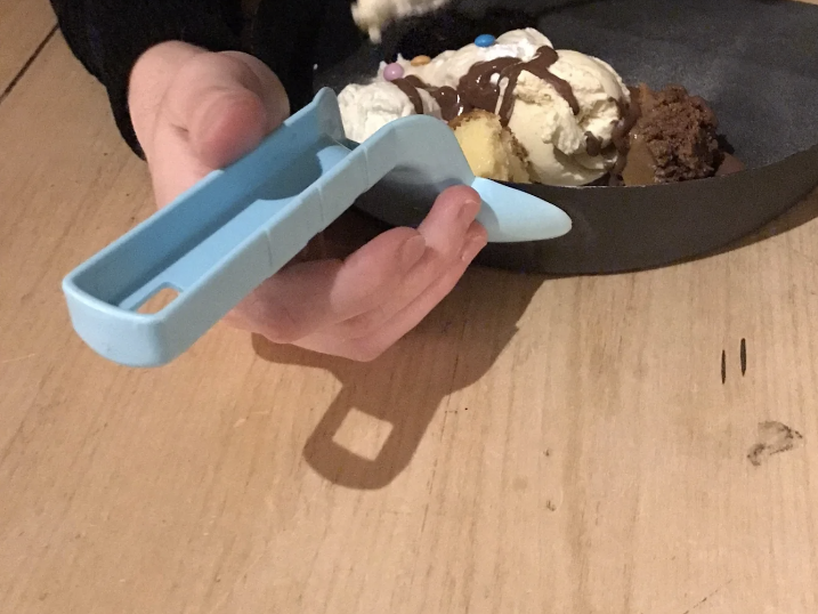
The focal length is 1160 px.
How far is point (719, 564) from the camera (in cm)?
30.5
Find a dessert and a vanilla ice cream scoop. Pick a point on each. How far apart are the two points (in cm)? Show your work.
Dessert: at (543, 112), depth ≈ 39.7 cm
Vanilla ice cream scoop: at (567, 119), depth ≈ 39.7 cm
Gap in the image plane ≈ 0.9 cm
Depth gap = 39.7 − 39.7 = 0.0 cm
Distance = √(gap in the image plane² + depth gap²) = √(0.9² + 0.0²) = 0.9 cm
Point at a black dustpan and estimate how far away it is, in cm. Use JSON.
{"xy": [644, 40], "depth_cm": 44.9}
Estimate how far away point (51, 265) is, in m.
0.389
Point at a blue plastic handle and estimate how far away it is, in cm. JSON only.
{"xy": [273, 226], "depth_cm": 27.4}
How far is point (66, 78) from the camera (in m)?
0.466
